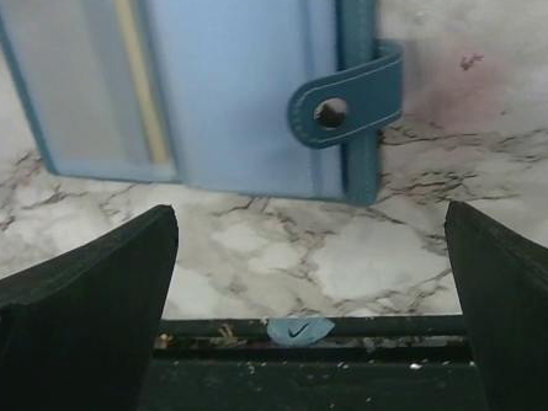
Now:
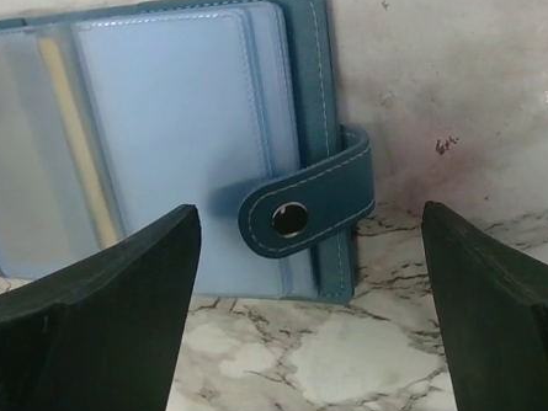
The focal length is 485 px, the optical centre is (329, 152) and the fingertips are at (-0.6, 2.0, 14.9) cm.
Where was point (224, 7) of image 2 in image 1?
out of view
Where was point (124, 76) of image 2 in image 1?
out of view
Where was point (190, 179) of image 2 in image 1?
[235, 82]
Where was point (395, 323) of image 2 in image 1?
[411, 226]
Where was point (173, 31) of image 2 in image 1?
out of view
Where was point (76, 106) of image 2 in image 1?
[133, 12]
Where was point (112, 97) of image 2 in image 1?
[167, 4]
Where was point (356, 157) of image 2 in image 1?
[388, 66]
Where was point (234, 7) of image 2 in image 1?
out of view
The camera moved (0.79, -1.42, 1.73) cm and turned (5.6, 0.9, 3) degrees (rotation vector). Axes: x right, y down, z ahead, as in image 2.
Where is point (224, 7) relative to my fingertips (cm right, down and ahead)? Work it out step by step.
Same point in image 1: out of view, so can't triangulate
Depth by eye ≈ 13.6 cm
Right of the camera = (x − centre x) × depth ÷ focal length = (224 − 329) × 13.6 ÷ 485 = -2.9 cm
Down from the camera = (y − centre y) × depth ÷ focal length = (7 − 152) × 13.6 ÷ 485 = -4.1 cm
From the fingertips = (right, down, depth) − fingertips = (-2.9, -4.1, 13.6) − (-0.6, 2.0, 14.9) = (-2.3, -6.1, -1.3) cm
Is that point where the fingertips would close? no
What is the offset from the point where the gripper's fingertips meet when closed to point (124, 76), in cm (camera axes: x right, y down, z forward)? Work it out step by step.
Same point in image 1: out of view, so can't triangulate
Depth by eye ≈ 14.9 cm
Right of the camera = (x − centre x) × depth ÷ focal length = (124 − 329) × 14.9 ÷ 485 = -6.3 cm
Down from the camera = (y − centre y) × depth ÷ focal length = (76 − 152) × 14.9 ÷ 485 = -2.3 cm
From the fingertips = (right, down, depth) − fingertips = (-6.3, -2.3, 14.9) − (-0.6, 2.0, 14.9) = (-5.7, -4.3, 0.0) cm
Is that point where the fingertips would close? no
